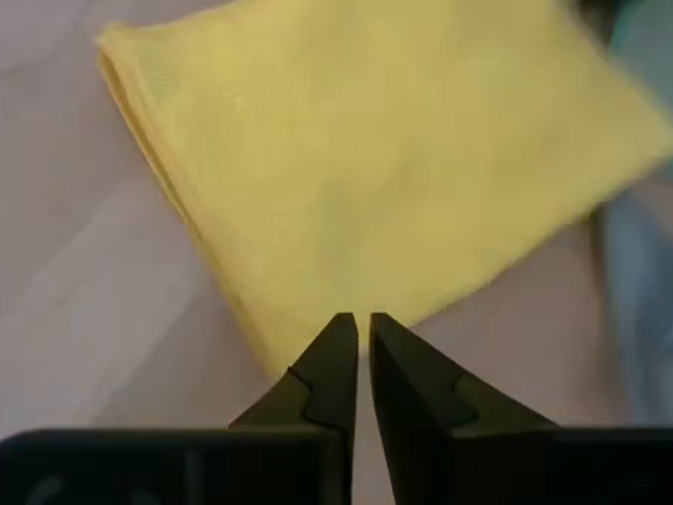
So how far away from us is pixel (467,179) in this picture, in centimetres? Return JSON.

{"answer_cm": 19.3}

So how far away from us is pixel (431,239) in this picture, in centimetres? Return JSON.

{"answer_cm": 18.5}

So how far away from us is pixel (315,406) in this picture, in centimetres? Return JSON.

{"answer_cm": 6.3}

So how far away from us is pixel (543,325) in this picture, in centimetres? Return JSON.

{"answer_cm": 19.5}

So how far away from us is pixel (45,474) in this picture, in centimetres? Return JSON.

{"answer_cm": 3.5}

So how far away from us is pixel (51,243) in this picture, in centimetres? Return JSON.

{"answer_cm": 15.6}

